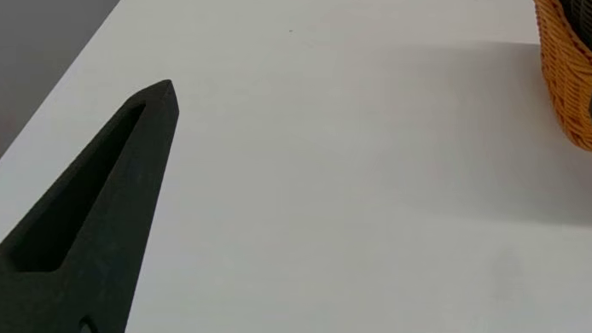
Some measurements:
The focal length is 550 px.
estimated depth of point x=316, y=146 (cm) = 40.3
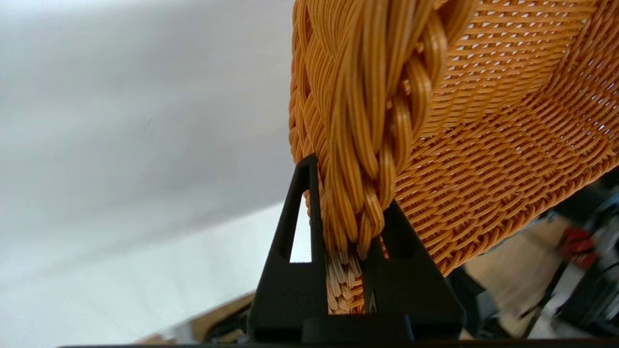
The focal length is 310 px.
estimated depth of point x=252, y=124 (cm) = 27.4
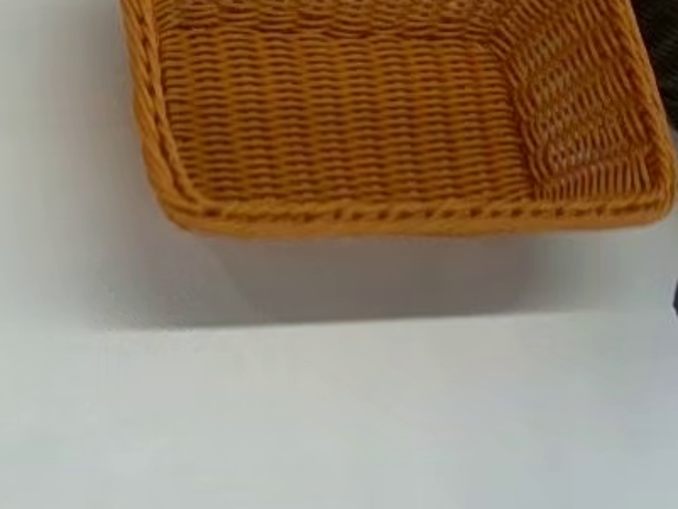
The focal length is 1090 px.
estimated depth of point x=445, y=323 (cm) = 62.3
